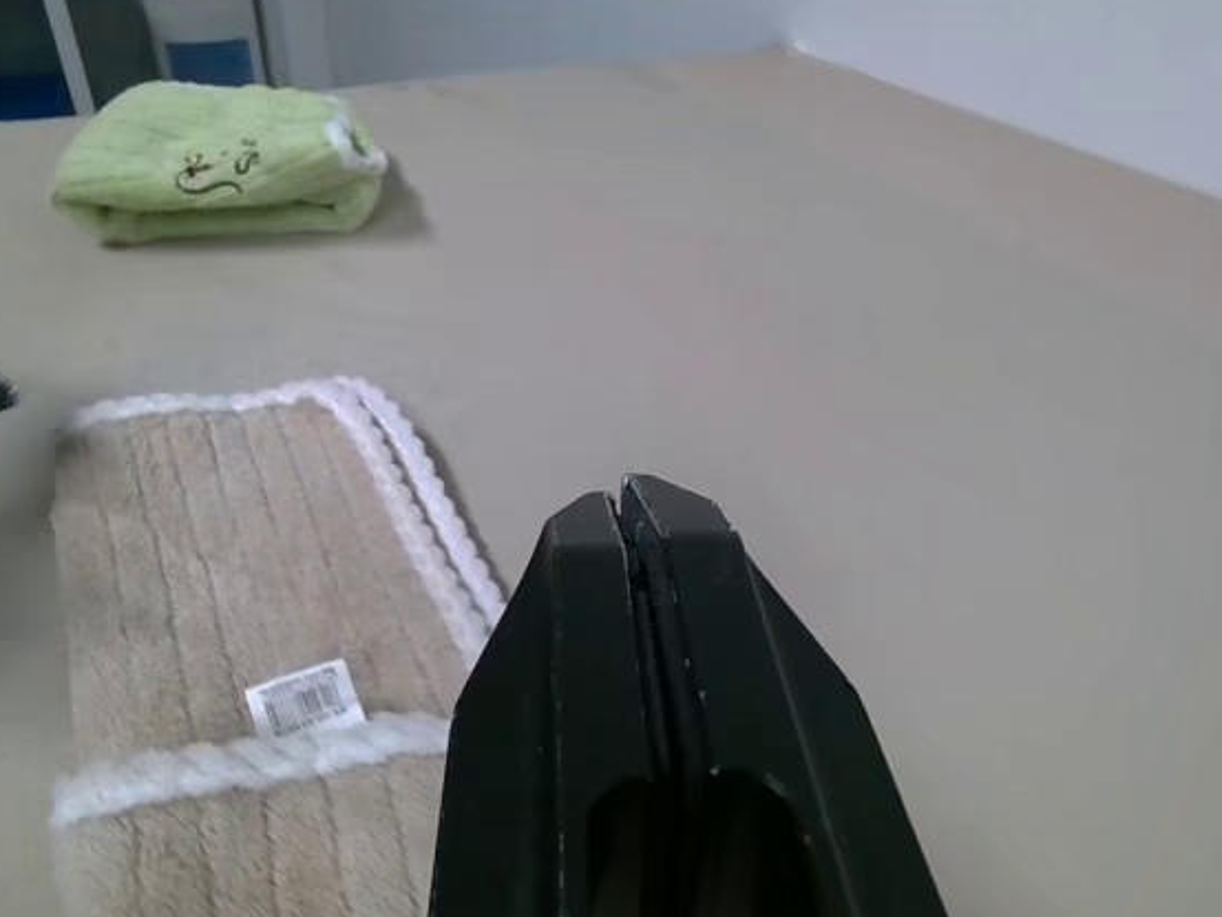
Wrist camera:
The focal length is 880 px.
[request] what is distance of the white label @ 303,703 to the camera
[mm]
[reply] 214 millimeters
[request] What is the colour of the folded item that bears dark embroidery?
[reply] The folded item is light green.
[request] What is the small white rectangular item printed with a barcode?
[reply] A label
[request] How long is the white label @ 303,703 in actual size, in mm?
[reply] 25 millimeters
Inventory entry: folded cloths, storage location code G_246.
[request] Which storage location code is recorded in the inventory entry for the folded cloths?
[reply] The recorded storage location code is G_246.
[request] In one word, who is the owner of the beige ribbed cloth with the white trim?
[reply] Indeterminable
